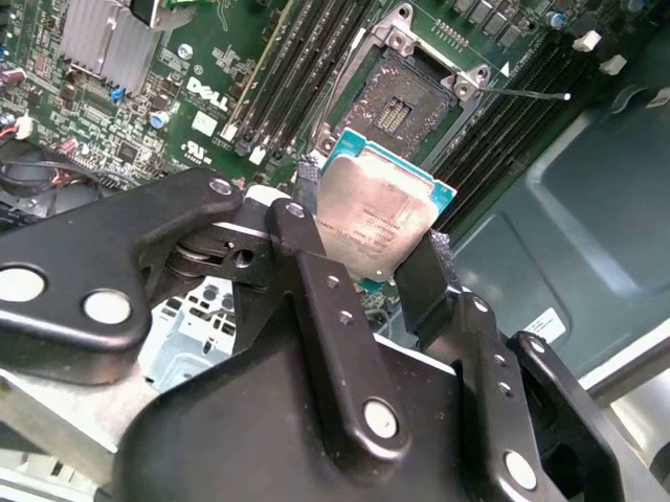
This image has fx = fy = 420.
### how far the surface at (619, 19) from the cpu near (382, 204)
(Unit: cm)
18.6

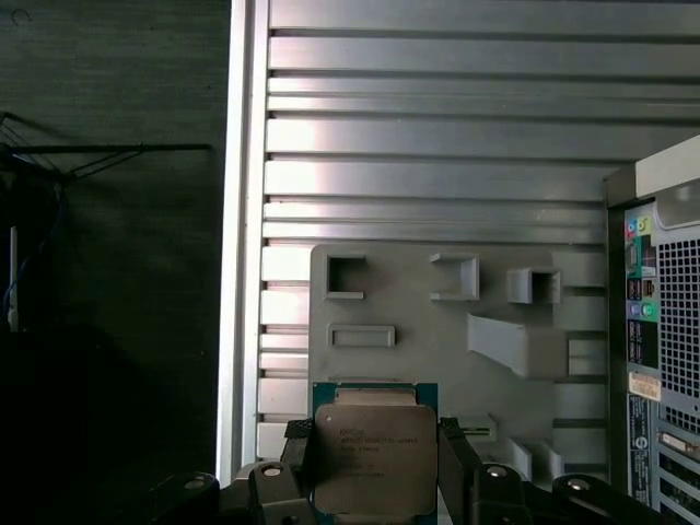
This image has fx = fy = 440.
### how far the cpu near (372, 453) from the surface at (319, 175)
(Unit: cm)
29.4

